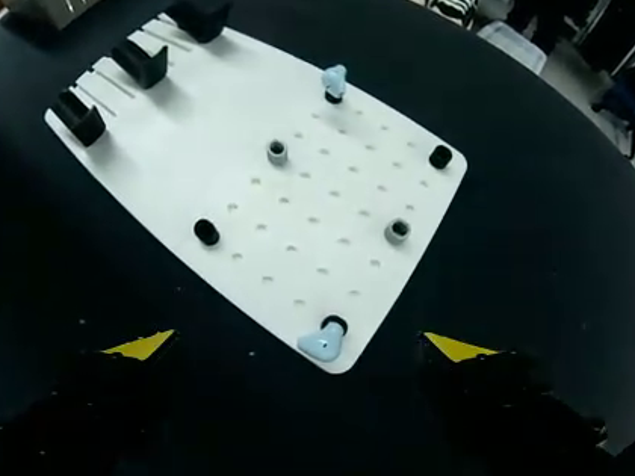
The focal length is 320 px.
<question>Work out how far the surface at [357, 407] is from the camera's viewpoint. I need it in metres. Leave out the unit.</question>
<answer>0.151</answer>
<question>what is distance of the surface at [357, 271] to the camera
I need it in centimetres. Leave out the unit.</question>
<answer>16.7</answer>
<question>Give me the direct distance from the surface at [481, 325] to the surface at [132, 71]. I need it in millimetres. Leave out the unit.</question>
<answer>286</answer>
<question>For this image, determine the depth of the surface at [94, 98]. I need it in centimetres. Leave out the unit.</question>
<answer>18.9</answer>
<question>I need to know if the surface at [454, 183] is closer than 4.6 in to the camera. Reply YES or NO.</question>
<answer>NO.</answer>
